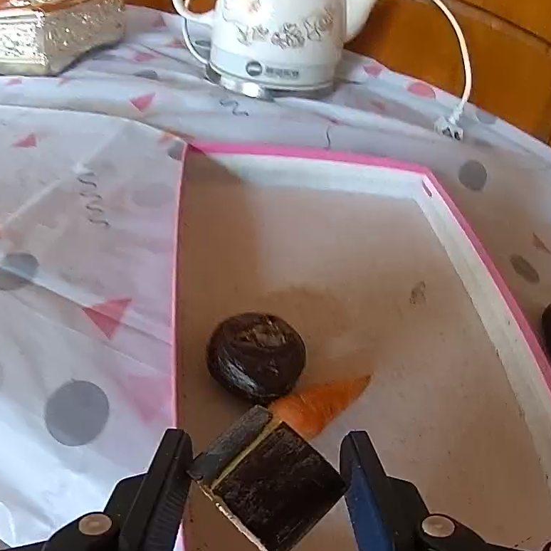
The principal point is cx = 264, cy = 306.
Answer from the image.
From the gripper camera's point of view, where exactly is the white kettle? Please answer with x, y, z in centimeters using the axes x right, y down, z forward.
1.7, -30.0, 35.4
